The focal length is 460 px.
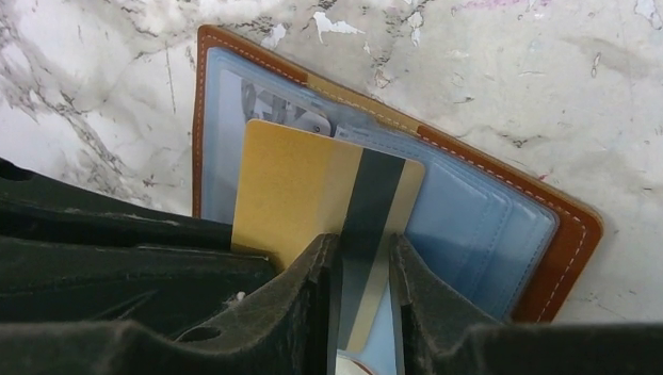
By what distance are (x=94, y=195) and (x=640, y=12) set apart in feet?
0.515

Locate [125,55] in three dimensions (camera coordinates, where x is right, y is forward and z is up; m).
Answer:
(-0.101, 0.238, 0.065)

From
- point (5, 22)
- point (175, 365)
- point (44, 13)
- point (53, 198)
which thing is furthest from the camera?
point (5, 22)

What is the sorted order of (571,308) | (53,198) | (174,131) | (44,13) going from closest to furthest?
1. (571,308)
2. (53,198)
3. (174,131)
4. (44,13)

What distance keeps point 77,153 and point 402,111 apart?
9.92 inches

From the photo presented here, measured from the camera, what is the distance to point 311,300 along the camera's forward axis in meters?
0.097

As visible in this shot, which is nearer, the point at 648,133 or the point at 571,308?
the point at 648,133

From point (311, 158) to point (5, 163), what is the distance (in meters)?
0.090

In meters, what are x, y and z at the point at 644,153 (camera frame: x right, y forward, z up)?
(0.072, 0.099, 0.008)

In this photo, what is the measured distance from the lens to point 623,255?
0.108 m

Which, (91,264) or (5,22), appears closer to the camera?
(91,264)

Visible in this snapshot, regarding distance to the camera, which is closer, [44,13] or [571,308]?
[571,308]

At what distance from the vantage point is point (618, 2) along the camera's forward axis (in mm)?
94

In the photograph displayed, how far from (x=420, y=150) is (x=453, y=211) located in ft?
0.066

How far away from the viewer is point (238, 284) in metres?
0.150

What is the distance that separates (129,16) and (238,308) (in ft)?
0.607

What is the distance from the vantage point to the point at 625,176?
4.05 inches

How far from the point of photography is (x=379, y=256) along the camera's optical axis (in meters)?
0.151

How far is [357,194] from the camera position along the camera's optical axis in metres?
0.142

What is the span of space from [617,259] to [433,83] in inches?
2.67

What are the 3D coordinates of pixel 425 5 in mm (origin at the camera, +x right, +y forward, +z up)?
(26, 125, 50)

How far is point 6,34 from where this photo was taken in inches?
12.98

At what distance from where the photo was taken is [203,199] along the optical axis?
0.205m
